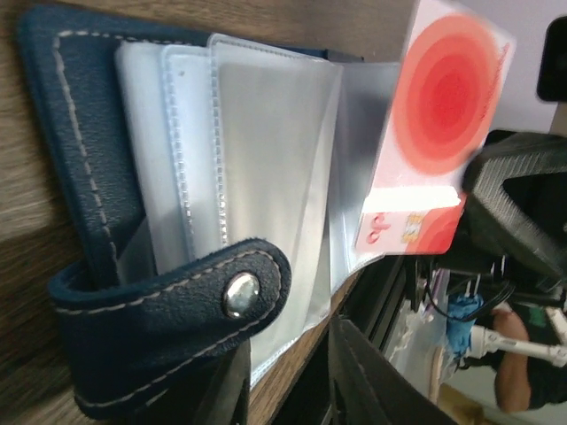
wrist camera vertical offset from the gripper axis to the large red circle at column 449, row 81
Up by 6.3 cm
How far forward must the end effector still travel before its fingertips draw level with the large red circle at column 449, row 81?
Approx. 5.4 cm
The gripper must shift which way to line up with the large red circle at column 449, row 81, left or right?
Right
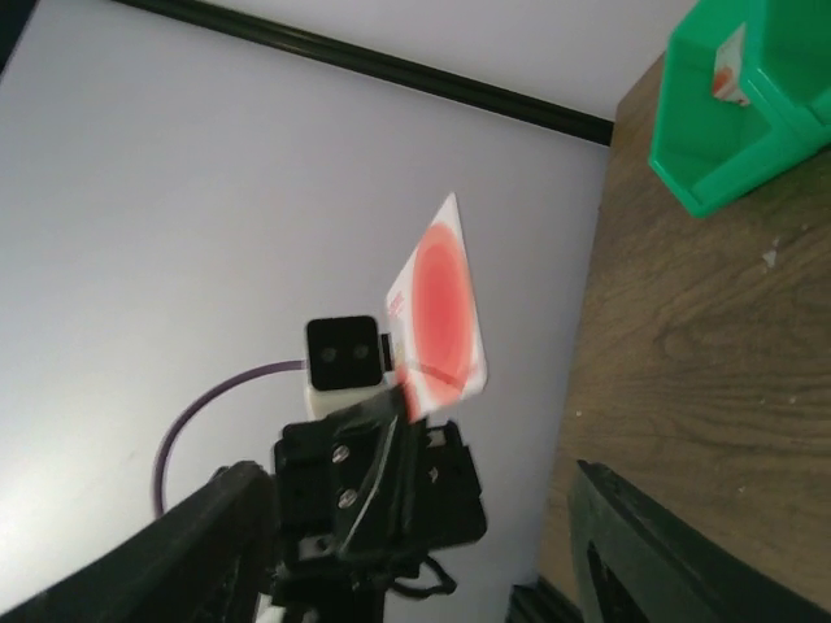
wrist camera vertical offset from the gripper axis to the red-circle card at column 431, row 304
Up by 0.8 cm
How far forward must the end effector still travel before its fingertips draw level with the red-circle card at column 431, row 304?
Approx. 6.9 cm
